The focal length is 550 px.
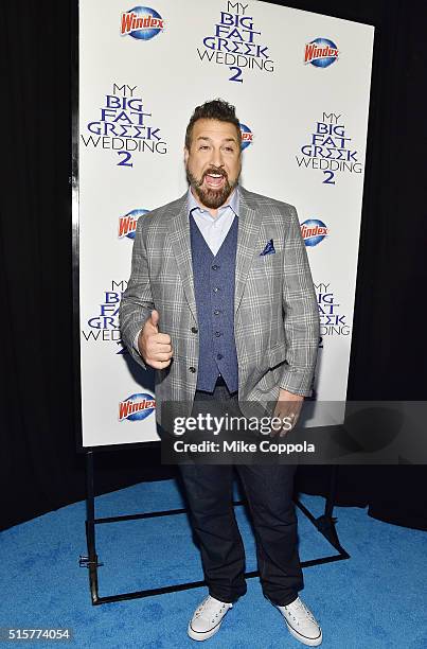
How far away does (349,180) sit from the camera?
2691 mm

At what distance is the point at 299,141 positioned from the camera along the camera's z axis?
258 cm

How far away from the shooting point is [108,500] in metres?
3.38

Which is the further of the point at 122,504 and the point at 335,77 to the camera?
the point at 122,504

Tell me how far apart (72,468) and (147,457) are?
50 cm

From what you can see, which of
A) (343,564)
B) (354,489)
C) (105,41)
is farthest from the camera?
(354,489)

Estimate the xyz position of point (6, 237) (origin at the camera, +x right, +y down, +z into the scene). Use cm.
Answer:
(-106, -45, 280)

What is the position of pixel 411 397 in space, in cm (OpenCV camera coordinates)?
(115, 42, 318)

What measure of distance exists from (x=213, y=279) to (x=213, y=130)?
55 cm

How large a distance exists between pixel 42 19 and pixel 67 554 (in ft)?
8.81

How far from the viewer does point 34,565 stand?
105 inches

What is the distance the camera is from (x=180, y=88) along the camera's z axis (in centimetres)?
238

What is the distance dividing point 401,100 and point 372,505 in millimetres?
2304

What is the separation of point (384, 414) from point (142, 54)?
2.35 m

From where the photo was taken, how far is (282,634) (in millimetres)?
2268

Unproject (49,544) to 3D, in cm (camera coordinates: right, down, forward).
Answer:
(-86, 115, 285)

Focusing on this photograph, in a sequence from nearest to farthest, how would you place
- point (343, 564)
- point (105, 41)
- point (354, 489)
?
point (105, 41) < point (343, 564) < point (354, 489)

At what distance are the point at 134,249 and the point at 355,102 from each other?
1327 mm

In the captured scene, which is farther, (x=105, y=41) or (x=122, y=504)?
(x=122, y=504)

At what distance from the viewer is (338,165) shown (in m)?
2.66

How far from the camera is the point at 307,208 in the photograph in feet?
8.68

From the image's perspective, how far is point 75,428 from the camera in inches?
98.9

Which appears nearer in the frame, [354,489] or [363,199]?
[363,199]
